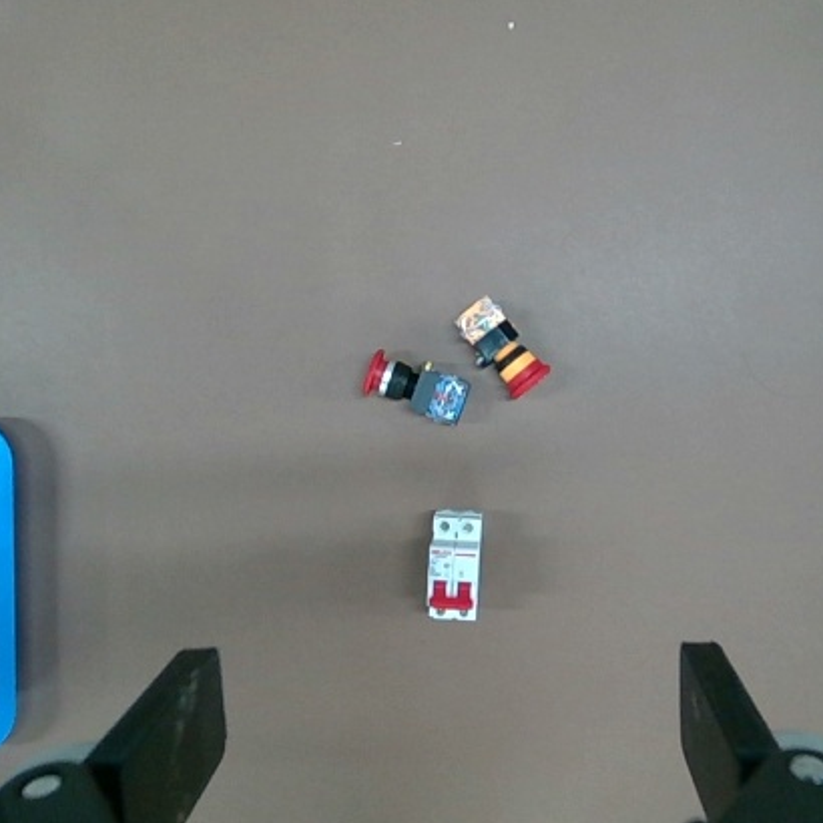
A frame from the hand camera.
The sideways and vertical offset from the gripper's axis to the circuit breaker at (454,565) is 2.0 cm to the left and 12.0 cm down.
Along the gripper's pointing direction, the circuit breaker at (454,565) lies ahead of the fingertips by 38.0 cm.
